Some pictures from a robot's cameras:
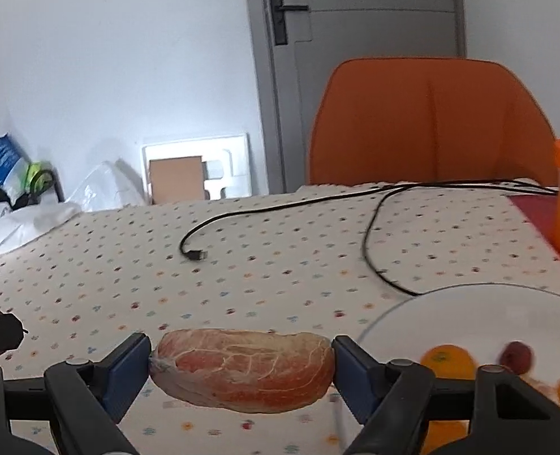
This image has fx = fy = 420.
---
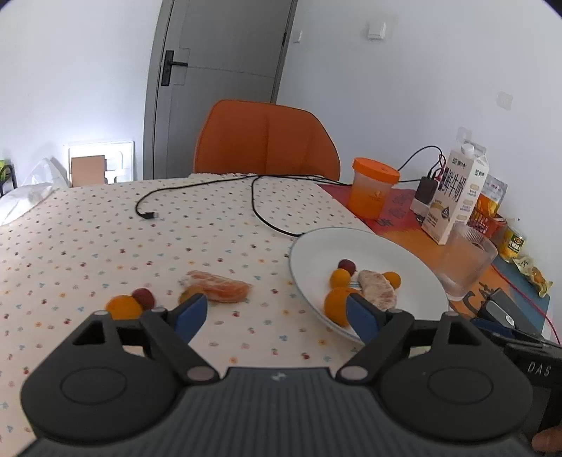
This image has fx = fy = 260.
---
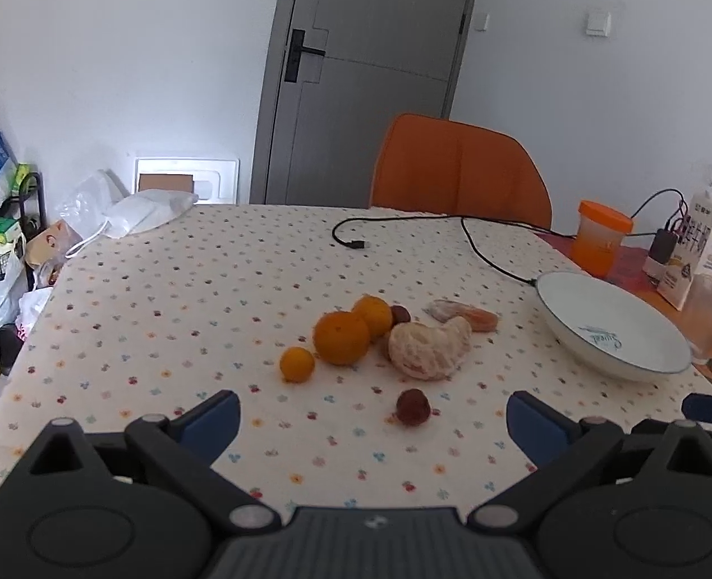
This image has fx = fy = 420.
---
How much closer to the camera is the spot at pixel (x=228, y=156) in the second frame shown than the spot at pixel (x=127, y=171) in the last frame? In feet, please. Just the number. 3
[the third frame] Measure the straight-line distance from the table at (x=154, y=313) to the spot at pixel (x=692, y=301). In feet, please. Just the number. 2
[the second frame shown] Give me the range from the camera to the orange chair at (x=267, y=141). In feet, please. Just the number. 3
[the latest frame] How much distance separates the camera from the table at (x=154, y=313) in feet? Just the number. 1
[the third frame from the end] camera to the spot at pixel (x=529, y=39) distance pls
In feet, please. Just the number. 3
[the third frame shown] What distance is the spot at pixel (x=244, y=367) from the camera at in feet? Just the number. 1
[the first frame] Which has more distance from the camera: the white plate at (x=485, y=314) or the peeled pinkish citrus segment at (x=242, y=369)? white plate
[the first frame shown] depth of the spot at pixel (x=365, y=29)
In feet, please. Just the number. 5
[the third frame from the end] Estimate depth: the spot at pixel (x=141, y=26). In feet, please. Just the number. 5
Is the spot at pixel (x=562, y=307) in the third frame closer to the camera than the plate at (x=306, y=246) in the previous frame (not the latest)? No
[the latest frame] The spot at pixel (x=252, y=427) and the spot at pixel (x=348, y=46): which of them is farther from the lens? spot at pixel (x=348, y=46)
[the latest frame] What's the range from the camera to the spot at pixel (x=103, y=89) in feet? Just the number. 4
